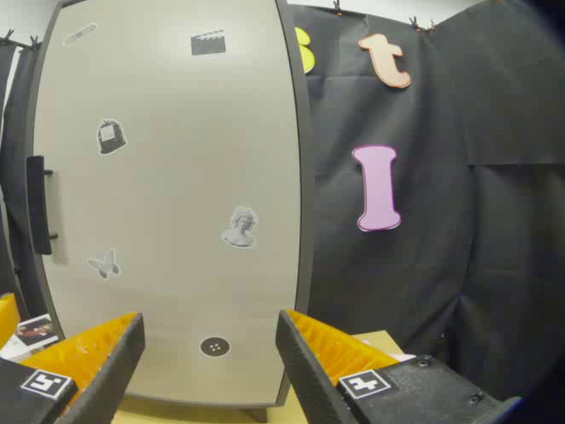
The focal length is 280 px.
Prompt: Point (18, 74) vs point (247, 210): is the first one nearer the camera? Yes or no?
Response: no

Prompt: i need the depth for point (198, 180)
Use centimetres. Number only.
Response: 25.6

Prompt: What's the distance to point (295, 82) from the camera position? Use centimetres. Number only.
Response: 25.7

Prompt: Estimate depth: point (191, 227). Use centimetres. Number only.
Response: 26.0

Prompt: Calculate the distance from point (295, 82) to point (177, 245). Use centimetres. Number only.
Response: 23.1

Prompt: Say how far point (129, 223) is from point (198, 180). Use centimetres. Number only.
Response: 9.2

